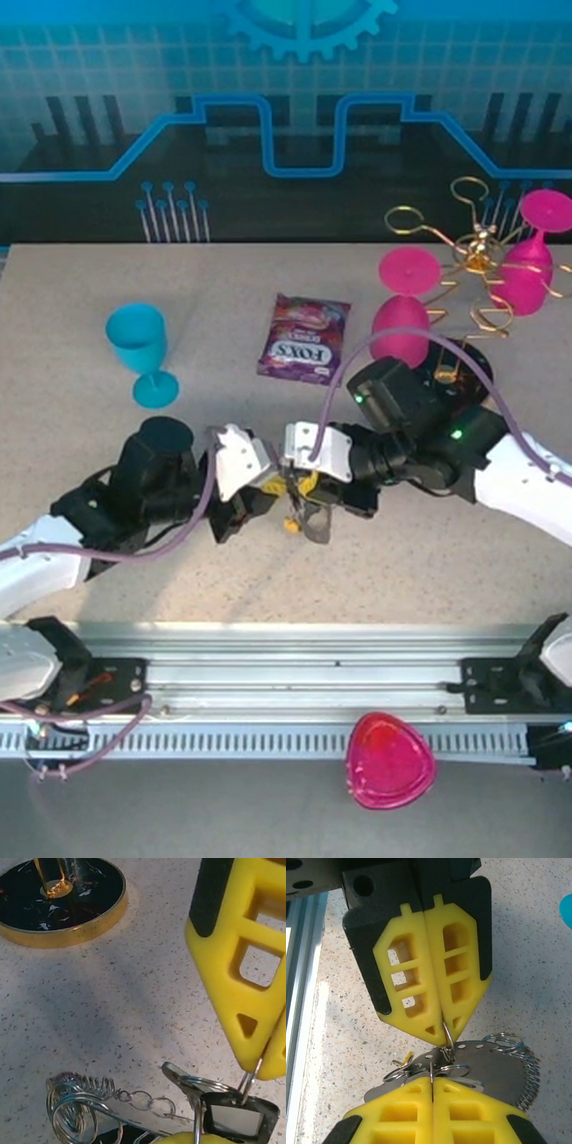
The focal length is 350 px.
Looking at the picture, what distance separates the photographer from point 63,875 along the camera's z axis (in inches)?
16.74

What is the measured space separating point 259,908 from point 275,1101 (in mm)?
215

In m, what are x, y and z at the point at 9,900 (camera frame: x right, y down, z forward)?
(-0.143, -0.109, 0.412)

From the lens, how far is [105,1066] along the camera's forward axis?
0.29m

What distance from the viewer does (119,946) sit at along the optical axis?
0.38 meters

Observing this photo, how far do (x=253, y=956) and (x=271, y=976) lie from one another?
0.103 feet

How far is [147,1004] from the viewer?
0.33 m

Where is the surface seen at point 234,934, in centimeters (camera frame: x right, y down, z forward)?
(1.8, -1.3, 6.8)

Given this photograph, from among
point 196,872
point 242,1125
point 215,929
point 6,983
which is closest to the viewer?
point 215,929

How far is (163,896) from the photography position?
0.43 metres

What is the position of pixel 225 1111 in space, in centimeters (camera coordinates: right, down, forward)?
(2.3, 3.1, 9.4)

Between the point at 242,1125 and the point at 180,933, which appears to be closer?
the point at 242,1125

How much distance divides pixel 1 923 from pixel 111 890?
0.12m

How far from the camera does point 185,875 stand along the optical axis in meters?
0.46

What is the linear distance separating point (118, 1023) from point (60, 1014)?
0.178 ft

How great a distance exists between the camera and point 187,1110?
255mm

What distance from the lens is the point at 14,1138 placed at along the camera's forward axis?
10.08 inches

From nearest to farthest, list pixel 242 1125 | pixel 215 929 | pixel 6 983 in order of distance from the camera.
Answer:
1. pixel 215 929
2. pixel 242 1125
3. pixel 6 983

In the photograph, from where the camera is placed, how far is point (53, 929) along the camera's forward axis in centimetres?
37.6

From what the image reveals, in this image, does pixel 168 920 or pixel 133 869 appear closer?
pixel 168 920

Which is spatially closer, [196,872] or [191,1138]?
[191,1138]

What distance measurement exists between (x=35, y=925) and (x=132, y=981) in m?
0.12

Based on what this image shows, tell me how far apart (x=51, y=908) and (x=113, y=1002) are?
0.450 ft
